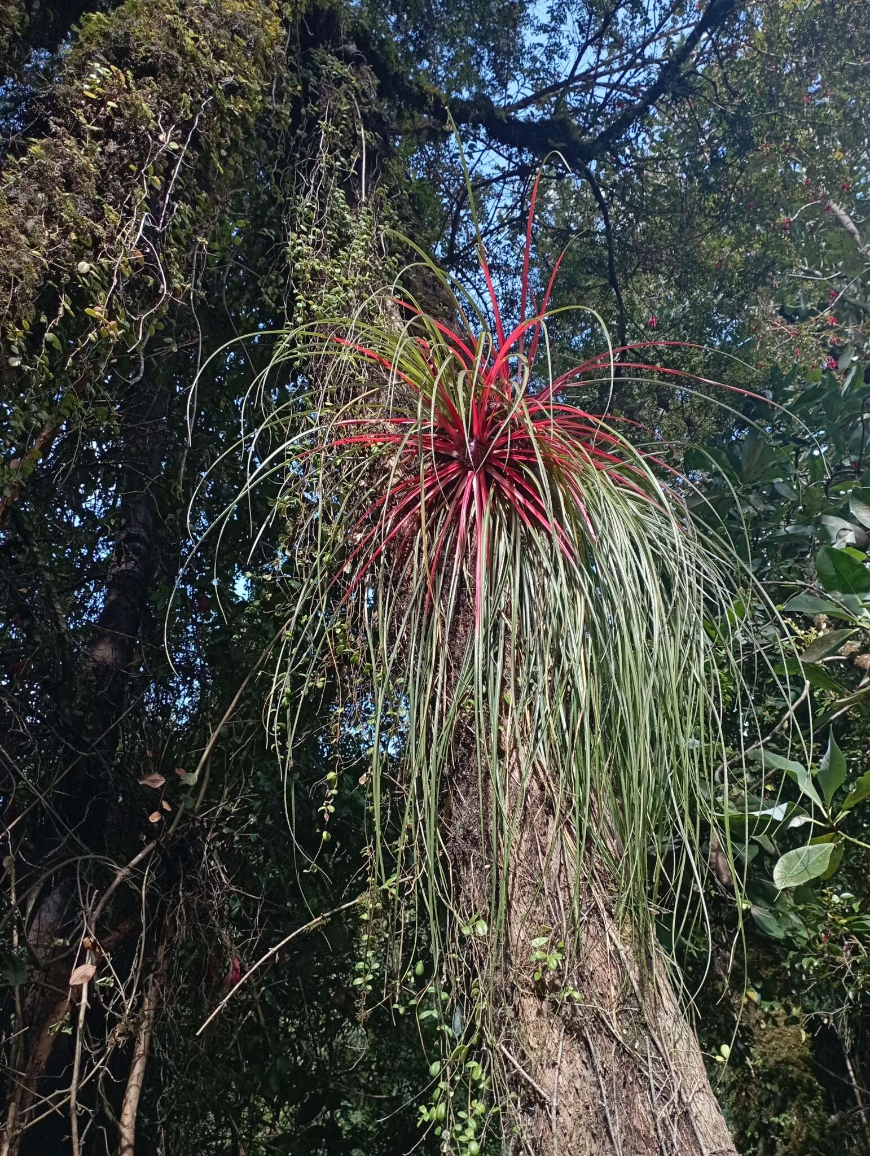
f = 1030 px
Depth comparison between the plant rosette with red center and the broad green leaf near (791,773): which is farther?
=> the broad green leaf
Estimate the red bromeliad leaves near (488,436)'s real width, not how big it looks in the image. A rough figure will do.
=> 0.5 m
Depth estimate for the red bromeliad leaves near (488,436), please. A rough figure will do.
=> 1.5 m
